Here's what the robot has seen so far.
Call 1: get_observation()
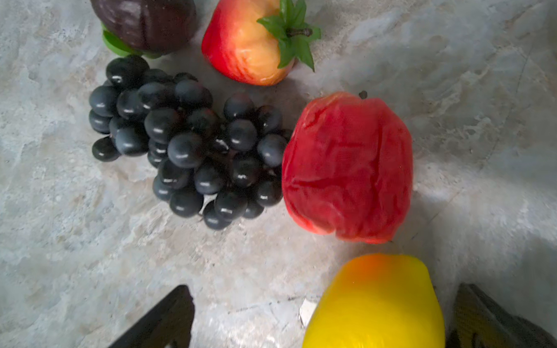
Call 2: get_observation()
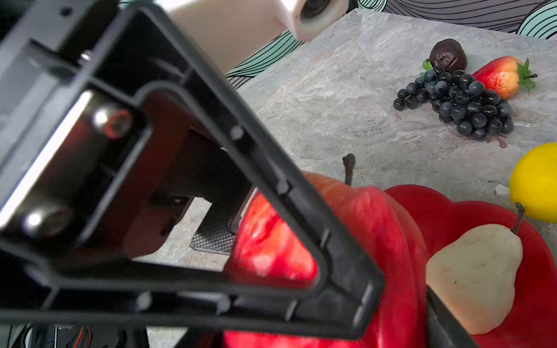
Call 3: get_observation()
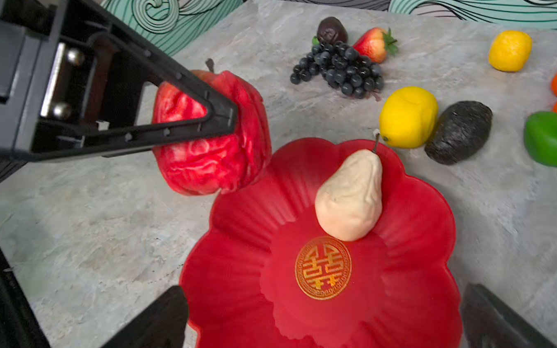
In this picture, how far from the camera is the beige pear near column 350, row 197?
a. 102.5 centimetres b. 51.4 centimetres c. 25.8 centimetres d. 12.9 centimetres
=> c
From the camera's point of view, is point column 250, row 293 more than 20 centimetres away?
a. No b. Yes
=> b
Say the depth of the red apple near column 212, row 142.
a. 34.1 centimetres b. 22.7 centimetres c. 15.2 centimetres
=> c
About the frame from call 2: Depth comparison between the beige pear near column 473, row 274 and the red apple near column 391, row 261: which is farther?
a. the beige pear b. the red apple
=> a
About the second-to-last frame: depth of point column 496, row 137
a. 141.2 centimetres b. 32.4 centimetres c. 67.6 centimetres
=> b
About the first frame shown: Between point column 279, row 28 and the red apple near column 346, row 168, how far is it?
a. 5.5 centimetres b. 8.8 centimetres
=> b
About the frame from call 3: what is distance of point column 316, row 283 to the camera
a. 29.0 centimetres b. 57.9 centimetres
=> a
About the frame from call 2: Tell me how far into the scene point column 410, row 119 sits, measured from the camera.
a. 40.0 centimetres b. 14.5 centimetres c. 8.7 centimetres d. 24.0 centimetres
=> a
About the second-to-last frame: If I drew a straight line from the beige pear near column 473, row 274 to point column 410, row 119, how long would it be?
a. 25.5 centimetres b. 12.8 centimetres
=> a
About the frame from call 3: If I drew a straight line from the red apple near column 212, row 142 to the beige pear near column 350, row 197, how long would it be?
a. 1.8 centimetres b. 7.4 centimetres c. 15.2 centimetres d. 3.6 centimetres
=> c
